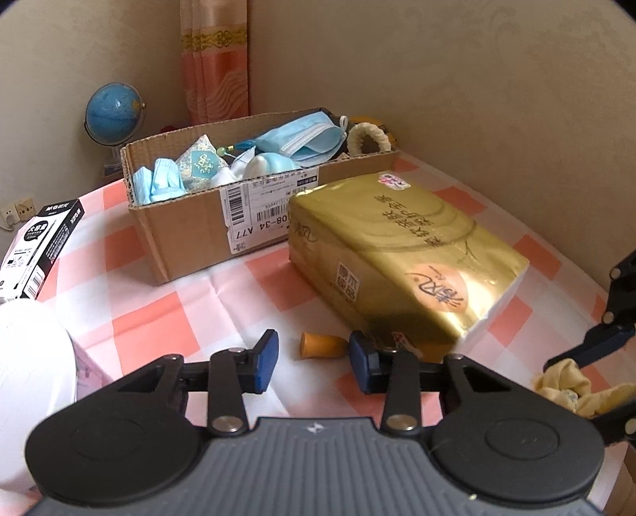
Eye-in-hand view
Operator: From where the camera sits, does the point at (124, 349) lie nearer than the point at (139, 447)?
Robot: No
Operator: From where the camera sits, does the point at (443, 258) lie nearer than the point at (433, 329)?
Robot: No
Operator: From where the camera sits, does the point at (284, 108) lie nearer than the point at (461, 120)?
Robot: No
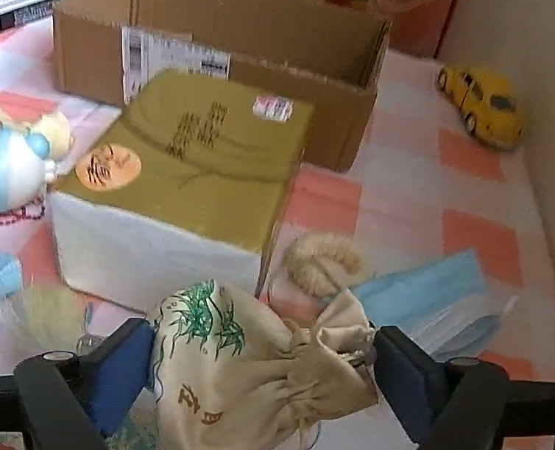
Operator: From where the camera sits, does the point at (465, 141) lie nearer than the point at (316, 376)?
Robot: No
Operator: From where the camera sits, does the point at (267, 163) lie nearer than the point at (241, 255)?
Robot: No
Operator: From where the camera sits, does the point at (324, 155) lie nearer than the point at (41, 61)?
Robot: Yes
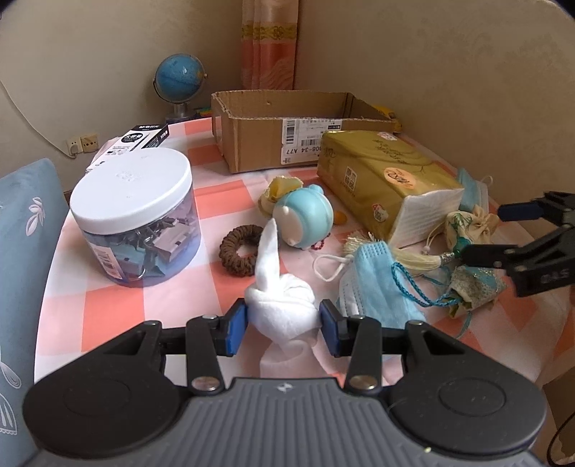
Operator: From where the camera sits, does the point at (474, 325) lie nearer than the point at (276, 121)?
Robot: Yes
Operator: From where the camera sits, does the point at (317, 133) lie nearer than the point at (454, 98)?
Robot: Yes
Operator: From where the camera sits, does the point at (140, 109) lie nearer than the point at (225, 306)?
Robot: No
